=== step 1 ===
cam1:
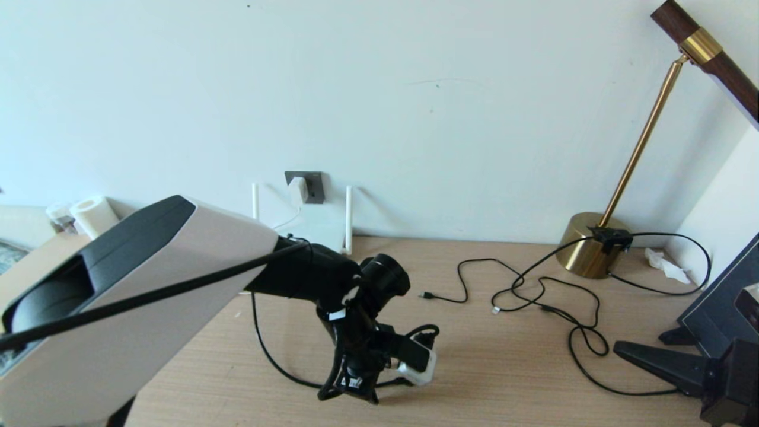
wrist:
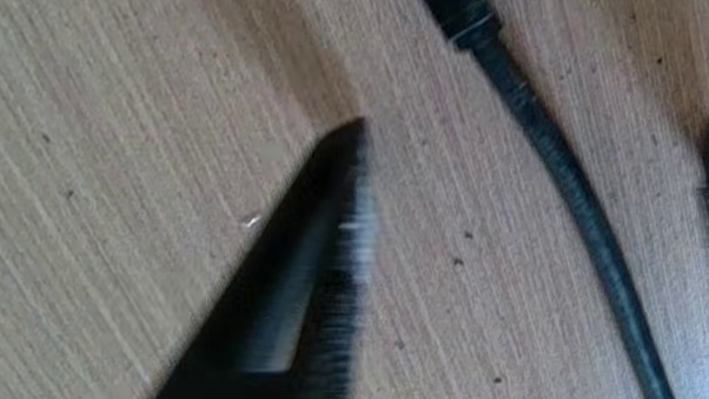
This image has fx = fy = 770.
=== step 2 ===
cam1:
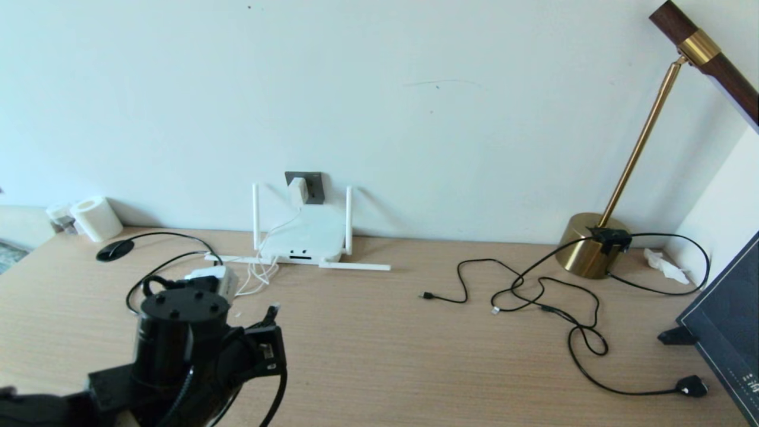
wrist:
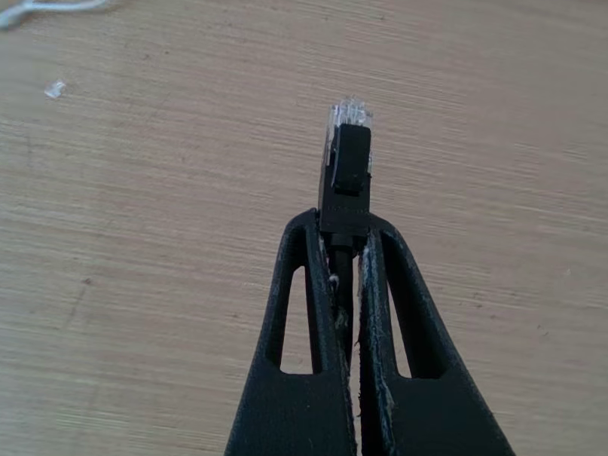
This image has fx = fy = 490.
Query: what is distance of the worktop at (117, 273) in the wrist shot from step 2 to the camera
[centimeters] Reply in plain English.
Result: Around 27.2cm.
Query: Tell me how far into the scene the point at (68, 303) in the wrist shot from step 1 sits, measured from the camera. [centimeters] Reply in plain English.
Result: Depth: 17.9cm.
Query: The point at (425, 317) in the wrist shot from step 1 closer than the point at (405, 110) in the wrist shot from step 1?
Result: no
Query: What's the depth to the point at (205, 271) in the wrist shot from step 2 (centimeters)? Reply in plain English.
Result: 27.7cm from the camera.
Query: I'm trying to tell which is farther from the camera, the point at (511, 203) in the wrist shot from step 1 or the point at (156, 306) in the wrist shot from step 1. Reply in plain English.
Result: The point at (156, 306) in the wrist shot from step 1 is further away.
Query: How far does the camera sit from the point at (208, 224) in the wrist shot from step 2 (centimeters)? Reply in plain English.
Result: Roughly 28.4cm.
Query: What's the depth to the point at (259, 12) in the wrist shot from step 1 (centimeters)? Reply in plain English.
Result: Close to 13.6cm.
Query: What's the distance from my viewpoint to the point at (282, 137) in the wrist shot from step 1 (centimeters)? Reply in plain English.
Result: About 14.7cm from the camera.
